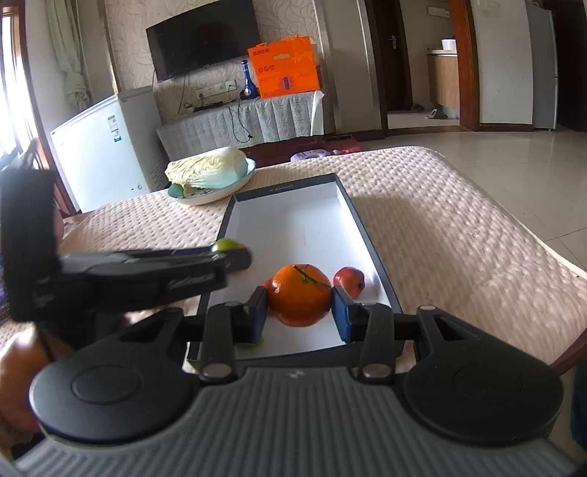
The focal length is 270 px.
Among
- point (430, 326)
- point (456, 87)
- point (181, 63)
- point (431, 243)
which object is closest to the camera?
point (430, 326)

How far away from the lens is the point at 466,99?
80.26 inches

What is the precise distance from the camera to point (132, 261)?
0.152 metres

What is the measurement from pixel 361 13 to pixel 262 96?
1070 millimetres

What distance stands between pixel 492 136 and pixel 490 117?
0.198m

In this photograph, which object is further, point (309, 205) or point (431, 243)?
point (309, 205)

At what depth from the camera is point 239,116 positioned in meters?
1.703

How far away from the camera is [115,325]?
0.140 meters

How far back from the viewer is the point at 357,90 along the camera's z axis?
76.82 inches

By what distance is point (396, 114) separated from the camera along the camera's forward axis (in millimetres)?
2824

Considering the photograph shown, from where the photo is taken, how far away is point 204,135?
1.780m

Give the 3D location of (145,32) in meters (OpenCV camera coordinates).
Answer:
(-1.302, -1.650, 1.603)

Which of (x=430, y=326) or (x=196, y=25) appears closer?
(x=430, y=326)

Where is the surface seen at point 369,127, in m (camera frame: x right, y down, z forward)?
(0.599, -0.818, 2.128)

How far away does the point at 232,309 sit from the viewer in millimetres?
94

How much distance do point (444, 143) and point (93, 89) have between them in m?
3.247

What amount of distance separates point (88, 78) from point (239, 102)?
1653 millimetres

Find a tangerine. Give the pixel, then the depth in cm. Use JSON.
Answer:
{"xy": [299, 295], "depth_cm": 12.9}
